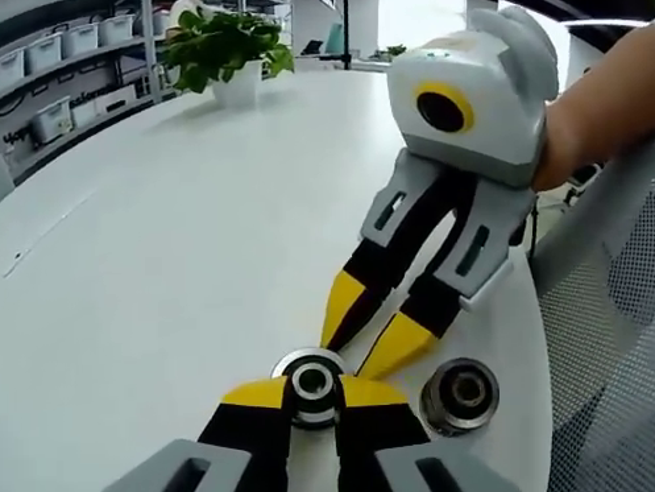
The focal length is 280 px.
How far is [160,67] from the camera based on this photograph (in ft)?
5.559

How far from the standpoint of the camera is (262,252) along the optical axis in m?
0.221

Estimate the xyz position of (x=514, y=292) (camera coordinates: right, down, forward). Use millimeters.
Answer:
(152, 37, 188)

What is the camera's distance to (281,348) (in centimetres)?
15.7

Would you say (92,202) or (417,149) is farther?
(92,202)

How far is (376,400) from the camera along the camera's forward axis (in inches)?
3.29

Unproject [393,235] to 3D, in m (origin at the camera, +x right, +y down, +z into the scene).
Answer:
(0.035, -0.006, 0.146)

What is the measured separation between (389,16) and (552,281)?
531.5 centimetres

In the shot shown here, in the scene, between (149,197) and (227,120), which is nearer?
(149,197)

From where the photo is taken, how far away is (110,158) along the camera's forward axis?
43.8 centimetres

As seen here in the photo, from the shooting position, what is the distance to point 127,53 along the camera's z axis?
1591mm

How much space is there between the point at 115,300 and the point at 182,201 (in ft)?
0.473

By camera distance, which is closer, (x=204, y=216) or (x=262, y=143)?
(x=204, y=216)

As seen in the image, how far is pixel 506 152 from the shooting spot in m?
0.092

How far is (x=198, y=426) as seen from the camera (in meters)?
0.115

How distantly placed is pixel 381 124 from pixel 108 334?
0.541 m

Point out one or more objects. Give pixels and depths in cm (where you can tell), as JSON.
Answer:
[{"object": "grey mesh chair", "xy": [653, 326]}, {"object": "metal wheel", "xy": [310, 383], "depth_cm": 12.3}]

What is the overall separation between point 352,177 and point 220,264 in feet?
0.611
